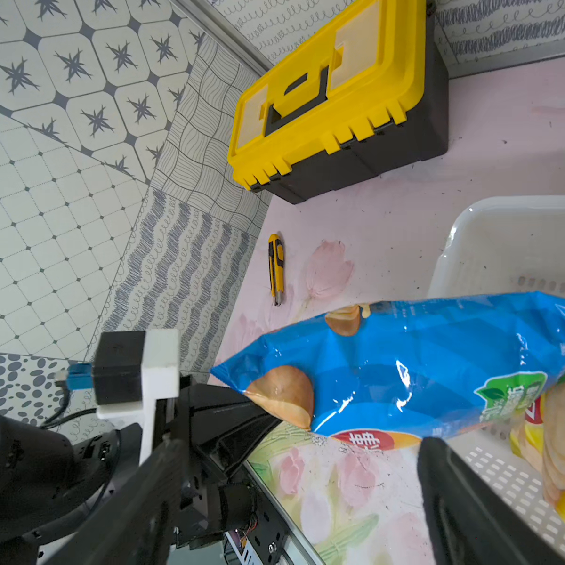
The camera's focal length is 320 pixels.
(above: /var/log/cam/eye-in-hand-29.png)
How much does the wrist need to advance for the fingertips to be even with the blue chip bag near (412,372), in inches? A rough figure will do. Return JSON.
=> {"result_in": 3}
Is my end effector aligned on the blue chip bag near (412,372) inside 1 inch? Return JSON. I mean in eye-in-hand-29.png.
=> {"result": false}
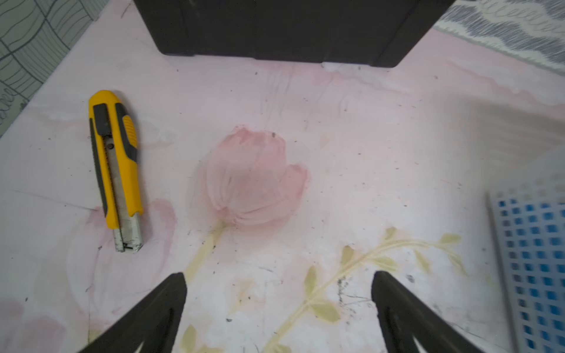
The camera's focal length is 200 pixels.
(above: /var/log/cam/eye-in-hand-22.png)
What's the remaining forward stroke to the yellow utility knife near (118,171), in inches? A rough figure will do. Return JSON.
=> {"result_in": 4}
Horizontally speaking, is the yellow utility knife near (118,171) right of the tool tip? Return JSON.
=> {"result": false}
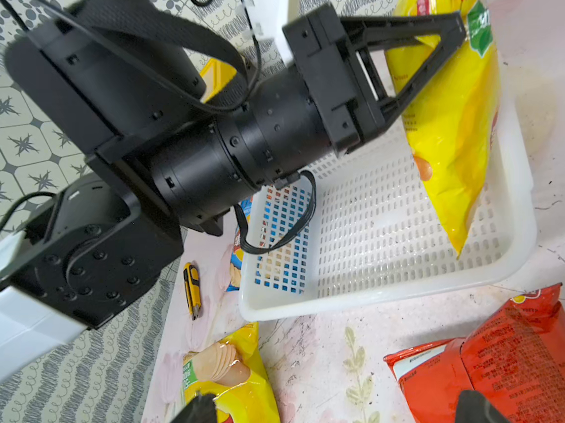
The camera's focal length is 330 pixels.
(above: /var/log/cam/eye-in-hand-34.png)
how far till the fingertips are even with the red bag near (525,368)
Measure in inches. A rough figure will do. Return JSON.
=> {"result_in": 4}
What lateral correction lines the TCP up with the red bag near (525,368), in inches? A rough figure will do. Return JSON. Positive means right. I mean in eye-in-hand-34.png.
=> {"right_in": 5}
